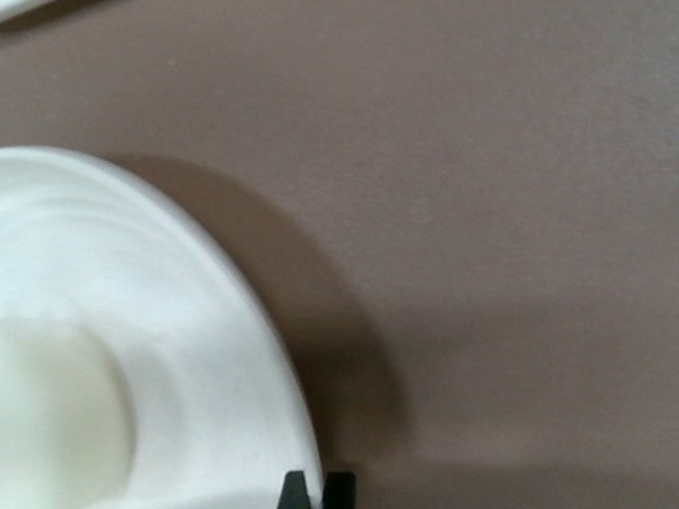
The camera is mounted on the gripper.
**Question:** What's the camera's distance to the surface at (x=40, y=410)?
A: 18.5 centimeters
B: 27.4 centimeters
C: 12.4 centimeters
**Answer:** A

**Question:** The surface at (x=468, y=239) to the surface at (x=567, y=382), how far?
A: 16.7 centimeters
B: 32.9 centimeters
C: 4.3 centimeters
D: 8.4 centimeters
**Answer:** C

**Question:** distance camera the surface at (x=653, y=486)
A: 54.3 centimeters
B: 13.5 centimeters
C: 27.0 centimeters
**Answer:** B

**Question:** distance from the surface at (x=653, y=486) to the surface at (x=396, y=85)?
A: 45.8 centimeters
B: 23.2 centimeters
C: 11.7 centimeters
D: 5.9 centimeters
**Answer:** C

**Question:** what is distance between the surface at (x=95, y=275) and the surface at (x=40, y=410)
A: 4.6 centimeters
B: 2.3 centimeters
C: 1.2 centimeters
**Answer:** A

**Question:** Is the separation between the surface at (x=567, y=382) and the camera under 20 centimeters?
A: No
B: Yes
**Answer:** B

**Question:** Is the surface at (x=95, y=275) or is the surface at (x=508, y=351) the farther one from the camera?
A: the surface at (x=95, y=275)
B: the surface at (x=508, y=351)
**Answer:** A

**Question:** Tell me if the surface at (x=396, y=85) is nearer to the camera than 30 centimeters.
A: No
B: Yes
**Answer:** B

